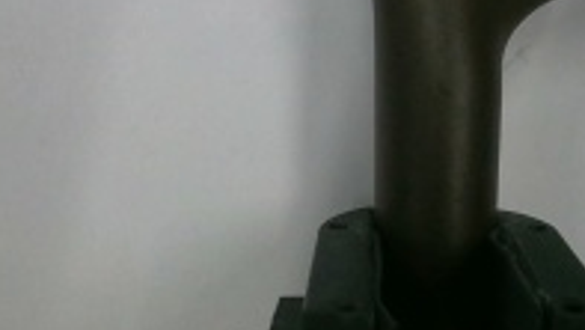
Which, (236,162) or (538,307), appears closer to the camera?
(538,307)

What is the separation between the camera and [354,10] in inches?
4.44

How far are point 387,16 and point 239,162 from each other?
3.9 cm

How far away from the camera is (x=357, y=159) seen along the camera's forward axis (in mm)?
115

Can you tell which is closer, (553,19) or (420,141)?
(420,141)

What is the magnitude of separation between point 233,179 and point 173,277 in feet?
0.067

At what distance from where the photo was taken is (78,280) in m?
0.115

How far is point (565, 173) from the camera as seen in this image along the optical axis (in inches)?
4.64

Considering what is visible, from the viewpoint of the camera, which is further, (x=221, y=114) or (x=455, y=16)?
(x=221, y=114)

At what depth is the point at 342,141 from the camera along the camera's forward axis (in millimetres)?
115

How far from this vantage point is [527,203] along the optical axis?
118 millimetres

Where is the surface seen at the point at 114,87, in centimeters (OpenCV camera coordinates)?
(-2.9, -1.2, 11.2)

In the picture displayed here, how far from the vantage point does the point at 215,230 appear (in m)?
0.115

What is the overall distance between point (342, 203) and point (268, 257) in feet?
0.054

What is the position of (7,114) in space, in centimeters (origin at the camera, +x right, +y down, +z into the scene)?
(-4.5, -0.8, 11.1)

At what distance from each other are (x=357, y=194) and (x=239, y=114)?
0.025 m

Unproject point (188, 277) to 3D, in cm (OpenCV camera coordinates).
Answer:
(-1.8, 2.0, 11.6)

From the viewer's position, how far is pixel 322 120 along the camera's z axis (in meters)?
0.114

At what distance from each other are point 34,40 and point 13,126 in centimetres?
1.4

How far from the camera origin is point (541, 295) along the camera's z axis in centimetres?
7.1
